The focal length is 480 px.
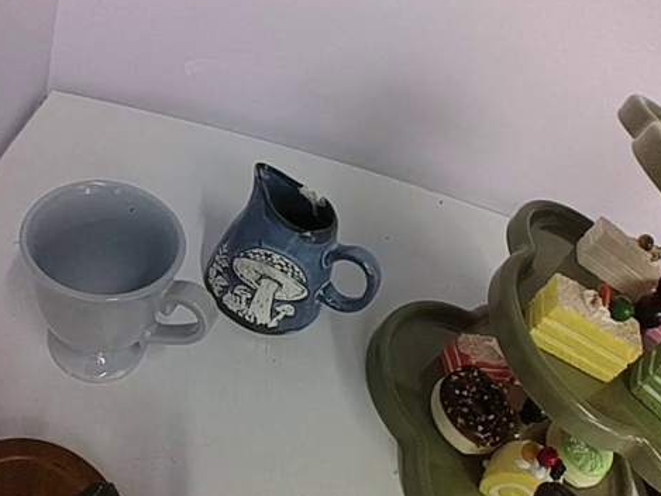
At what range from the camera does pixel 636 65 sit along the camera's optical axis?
0.52 m

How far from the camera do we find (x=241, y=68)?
497mm

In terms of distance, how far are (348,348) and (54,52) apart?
442mm

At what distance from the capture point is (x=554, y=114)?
1.861 ft

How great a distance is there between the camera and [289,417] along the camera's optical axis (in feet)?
0.99

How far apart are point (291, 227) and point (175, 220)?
8.1cm

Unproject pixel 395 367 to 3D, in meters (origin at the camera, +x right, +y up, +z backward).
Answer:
(0.050, -0.091, -0.361)

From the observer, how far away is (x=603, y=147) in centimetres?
60.5

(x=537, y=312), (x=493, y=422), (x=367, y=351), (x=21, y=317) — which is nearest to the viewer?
(x=537, y=312)

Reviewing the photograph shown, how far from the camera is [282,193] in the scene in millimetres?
334

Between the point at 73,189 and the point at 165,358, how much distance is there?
0.12 m

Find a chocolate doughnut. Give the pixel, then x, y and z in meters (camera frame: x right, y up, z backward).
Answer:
(472, 409), at (0.103, -0.116, -0.324)

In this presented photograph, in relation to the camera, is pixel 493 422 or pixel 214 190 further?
pixel 214 190

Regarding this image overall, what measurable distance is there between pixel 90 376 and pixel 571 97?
60.8 cm

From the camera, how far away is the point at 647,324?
0.27 m

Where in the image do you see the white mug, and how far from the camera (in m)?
(104,271), 0.268 m

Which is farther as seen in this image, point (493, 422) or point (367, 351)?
point (367, 351)

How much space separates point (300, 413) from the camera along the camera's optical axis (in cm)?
30.7

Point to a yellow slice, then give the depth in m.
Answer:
(582, 327), 0.226 m

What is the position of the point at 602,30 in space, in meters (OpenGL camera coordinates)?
(0.335, 0.273, -0.490)
